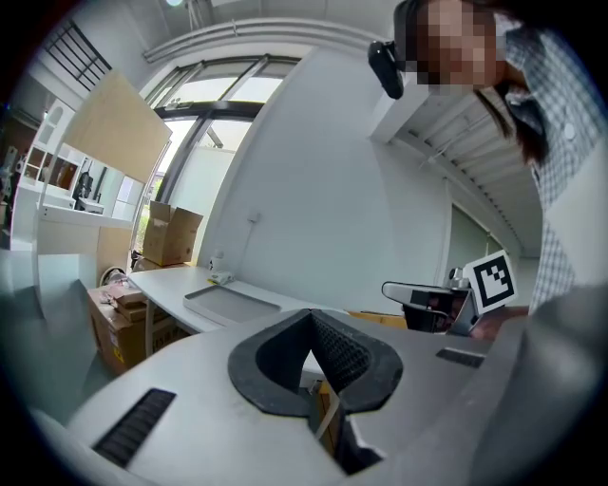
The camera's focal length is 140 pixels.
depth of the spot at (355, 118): 121.5 centimetres
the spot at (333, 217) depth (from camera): 114.4 centimetres
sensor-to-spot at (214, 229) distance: 104.6 centimetres
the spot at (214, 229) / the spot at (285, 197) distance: 63.5 centimetres
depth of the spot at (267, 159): 112.3 centimetres
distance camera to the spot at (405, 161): 124.9 centimetres
